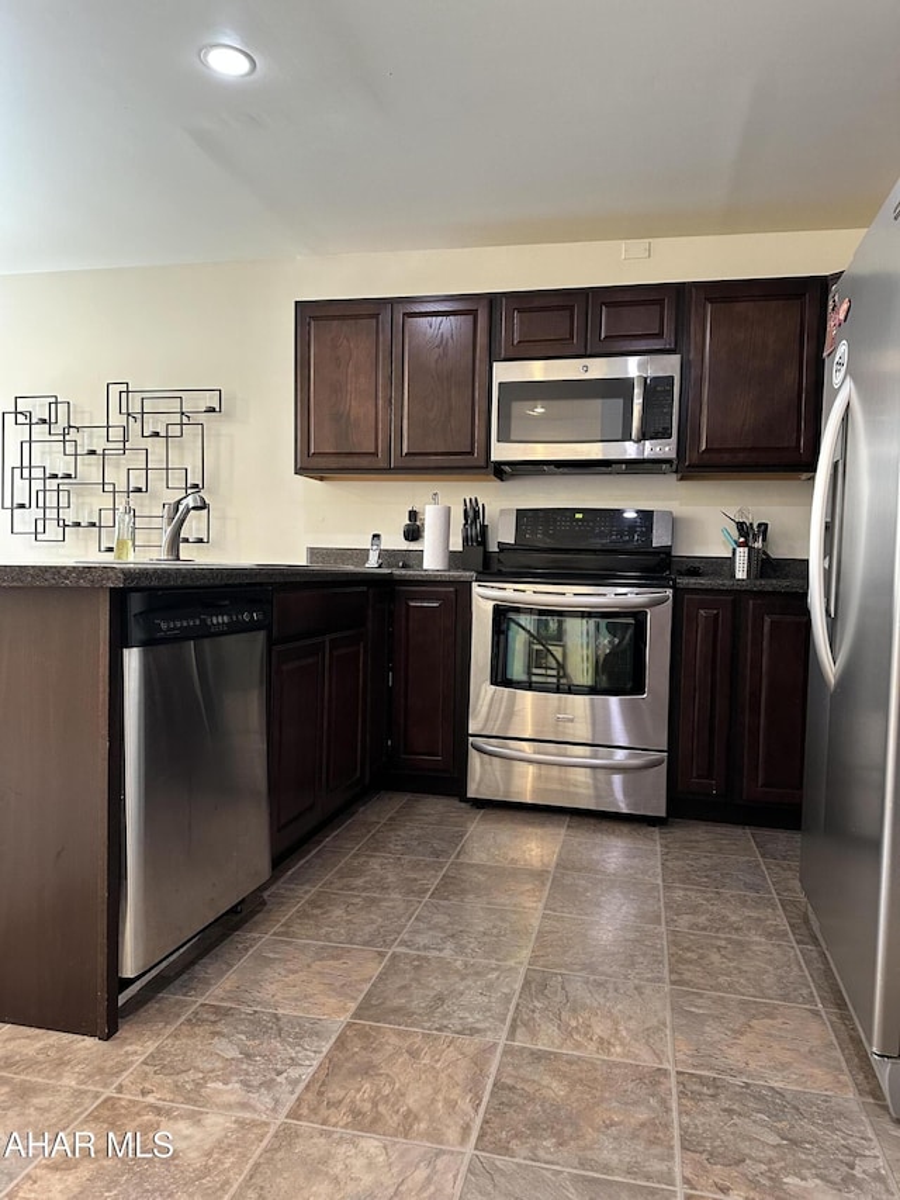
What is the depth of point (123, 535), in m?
3.138
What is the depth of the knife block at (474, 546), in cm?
346.5
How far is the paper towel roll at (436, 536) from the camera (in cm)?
342.6
